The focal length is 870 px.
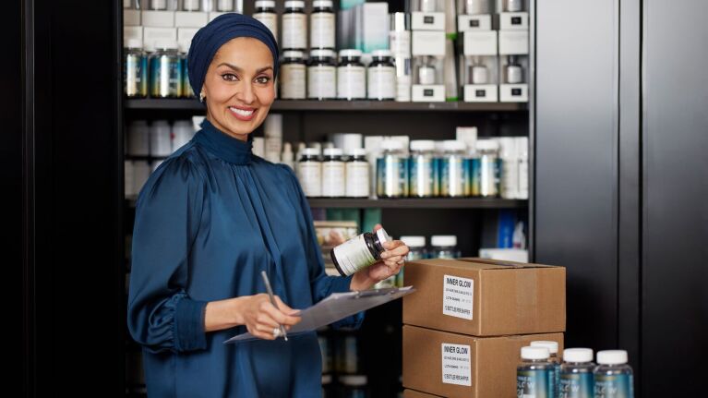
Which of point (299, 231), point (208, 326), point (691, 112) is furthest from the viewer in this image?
point (691, 112)

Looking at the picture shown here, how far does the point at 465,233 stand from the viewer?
3.72 m

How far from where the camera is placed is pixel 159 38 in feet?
10.3

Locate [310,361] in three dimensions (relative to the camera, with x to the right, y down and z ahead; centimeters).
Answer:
(-11, 42, 226)

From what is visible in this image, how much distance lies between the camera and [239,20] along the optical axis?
2150mm

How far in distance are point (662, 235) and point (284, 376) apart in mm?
1382

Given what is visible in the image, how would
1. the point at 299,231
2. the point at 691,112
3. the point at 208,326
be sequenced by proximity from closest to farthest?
the point at 208,326 → the point at 299,231 → the point at 691,112

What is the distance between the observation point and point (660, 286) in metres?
2.84

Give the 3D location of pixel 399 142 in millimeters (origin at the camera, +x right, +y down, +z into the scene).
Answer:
(168, -210, 3232)

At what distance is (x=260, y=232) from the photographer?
2.15 metres

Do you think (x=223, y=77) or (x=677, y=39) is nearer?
(x=223, y=77)

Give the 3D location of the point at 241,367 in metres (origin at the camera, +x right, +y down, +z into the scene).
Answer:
(-0.27, 0.41, 2.10)

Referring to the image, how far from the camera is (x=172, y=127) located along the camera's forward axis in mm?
3277

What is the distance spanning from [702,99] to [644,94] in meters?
0.18

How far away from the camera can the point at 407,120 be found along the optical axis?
3.69m

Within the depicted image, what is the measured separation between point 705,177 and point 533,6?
2.73 feet

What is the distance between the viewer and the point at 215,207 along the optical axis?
83.1 inches

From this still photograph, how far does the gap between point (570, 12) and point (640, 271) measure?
0.91 meters

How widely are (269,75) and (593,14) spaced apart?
1.29m

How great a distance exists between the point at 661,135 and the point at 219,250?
1551 mm

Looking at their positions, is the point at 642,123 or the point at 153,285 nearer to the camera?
the point at 153,285

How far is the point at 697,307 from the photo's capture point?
2.79m

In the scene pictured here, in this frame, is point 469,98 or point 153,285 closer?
point 153,285
